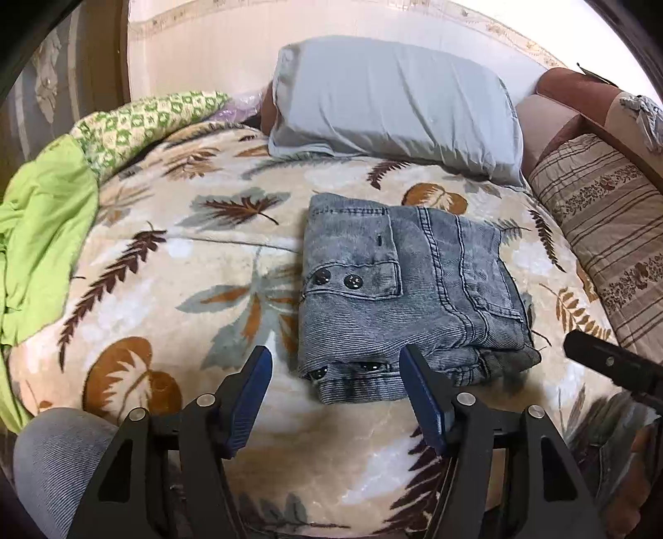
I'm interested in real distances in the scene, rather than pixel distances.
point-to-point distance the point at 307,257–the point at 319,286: 48 mm
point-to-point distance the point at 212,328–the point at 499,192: 856 mm
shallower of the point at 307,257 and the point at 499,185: the point at 307,257
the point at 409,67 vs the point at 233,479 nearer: the point at 233,479
